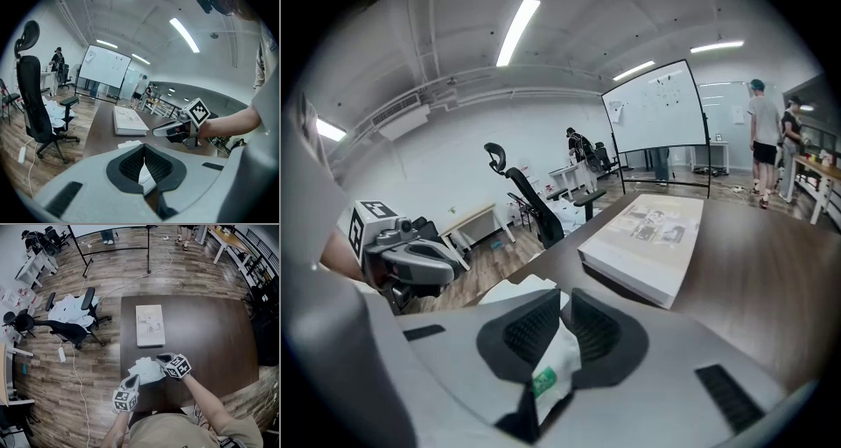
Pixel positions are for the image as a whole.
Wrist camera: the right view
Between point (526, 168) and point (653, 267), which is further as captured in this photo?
point (526, 168)

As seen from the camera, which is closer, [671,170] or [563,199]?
[563,199]

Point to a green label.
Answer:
(544, 382)

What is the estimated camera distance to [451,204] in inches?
85.42

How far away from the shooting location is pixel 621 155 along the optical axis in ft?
14.22

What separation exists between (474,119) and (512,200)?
6.752 ft

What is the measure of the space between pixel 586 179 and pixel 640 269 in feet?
10.43

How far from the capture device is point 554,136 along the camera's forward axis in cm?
312.7

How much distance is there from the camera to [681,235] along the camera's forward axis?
0.17 m

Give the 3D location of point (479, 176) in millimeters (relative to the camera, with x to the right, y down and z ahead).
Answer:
(-1770, -1005, 2402)

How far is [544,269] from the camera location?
276 mm

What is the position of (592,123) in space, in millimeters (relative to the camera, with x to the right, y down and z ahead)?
(898, -3308, 3639)

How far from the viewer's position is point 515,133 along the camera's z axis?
8.575 ft

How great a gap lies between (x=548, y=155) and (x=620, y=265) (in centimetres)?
352.4

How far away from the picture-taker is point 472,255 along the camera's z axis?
2267 millimetres

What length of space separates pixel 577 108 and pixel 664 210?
461.5 cm

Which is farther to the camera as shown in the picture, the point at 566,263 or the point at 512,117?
the point at 512,117

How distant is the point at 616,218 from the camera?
11.42 inches
